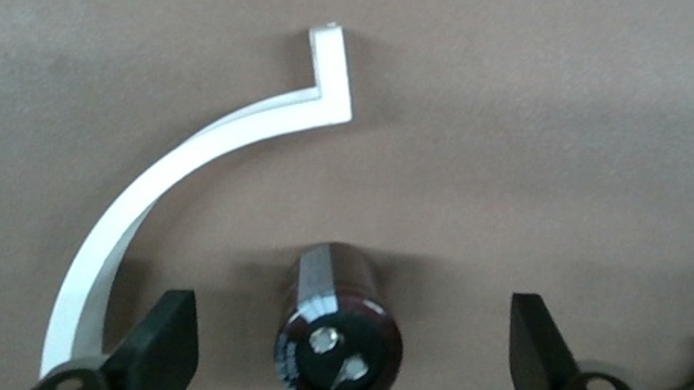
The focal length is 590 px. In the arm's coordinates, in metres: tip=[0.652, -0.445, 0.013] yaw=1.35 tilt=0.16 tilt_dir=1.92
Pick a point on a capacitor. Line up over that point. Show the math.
Capacitor: pixel (340, 341)
Spot straight below the gripper: (352, 331)
Error right in the image ≈ -0.005 m
Error up in the image ≈ 0.008 m
Image right, in the arm's axes = (cos(yaw), sin(yaw)) = (cos(1.35), sin(1.35)) = (0.219, 0.976)
Image up, in the arm's axes = (-sin(yaw), cos(yaw)) = (-0.976, 0.219)
Move = error right × image right + error up × image up = -0.005 × (0.219, 0.976) + 0.008 × (-0.976, 0.219) = (-0.009, -0.003) m
Goal = tip + move = (0.652, -0.445) + (-0.009, -0.003) = (0.643, -0.448) m
Length of the move = √((-0.009)² + (-0.003)²) = 0.009 m
Lined up before moving (within 0.02 m)? 0.009 < 0.02, so yes
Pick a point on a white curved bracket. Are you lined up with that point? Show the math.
White curved bracket: pixel (74, 337)
Spot straight below the gripper: (352, 331)
Error right in the image ≈ -0.071 m
Error up in the image ≈ 0.005 m
Image right, in the arm's axes = (cos(yaw), sin(yaw)) = (cos(1.35), sin(1.35)) = (0.219, 0.976)
Image up, in the arm's axes = (-sin(yaw), cos(yaw)) = (-0.976, 0.219)
Move = error right × image right + error up × image up = -0.071 × (0.219, 0.976) + 0.005 × (-0.976, 0.219) = (-0.020, -0.068) m
Goal = tip + move = (0.652, -0.445) + (-0.020, -0.068) = (0.632, -0.513) m
Length of the move = √((-0.020)² + (-0.068)²) = 0.071 m
Lined up (within 0.02 m)? 0.071 ≥ 0.02, so no
